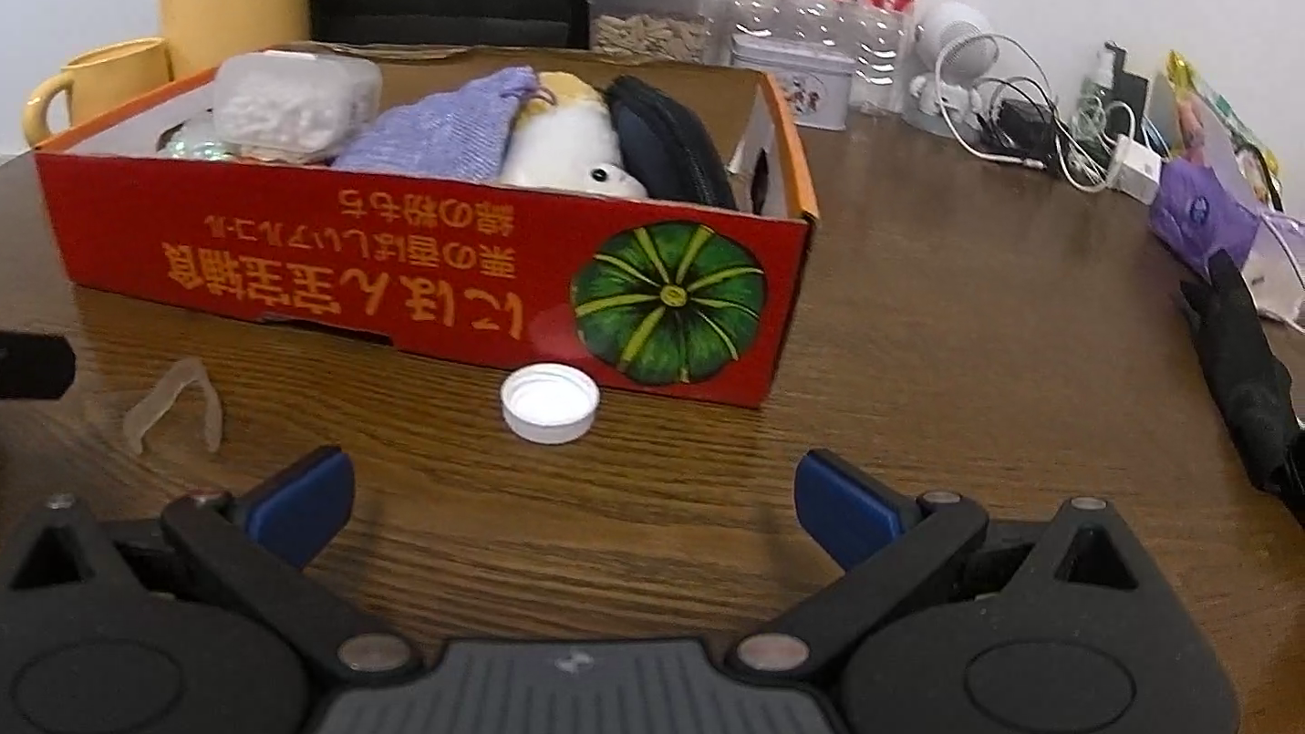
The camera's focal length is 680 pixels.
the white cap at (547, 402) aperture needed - 3.0 centimeters
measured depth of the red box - 20.4 centimeters
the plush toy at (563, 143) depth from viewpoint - 27.3 centimeters
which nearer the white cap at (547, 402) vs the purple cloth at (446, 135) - The white cap
